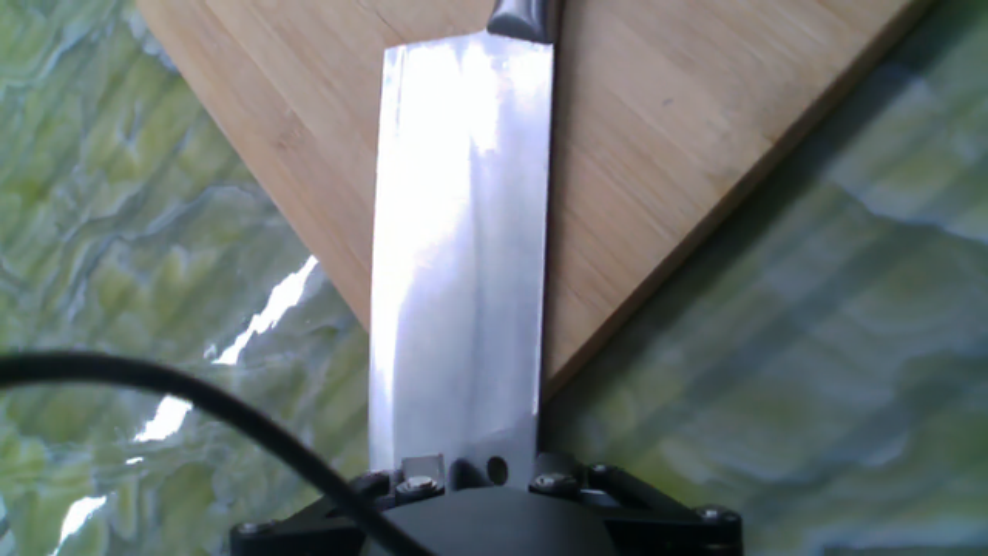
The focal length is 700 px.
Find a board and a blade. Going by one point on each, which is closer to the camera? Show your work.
Board: pixel (701, 79), depth ≈ 23.2 cm
Blade: pixel (468, 84), depth ≈ 26.6 cm
Depths: 23.2 < 26.6
Closer: board
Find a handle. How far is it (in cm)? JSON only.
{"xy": [533, 28], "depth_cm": 25.2}
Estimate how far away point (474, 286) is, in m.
0.262
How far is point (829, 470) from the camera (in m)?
0.218
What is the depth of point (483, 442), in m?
0.233
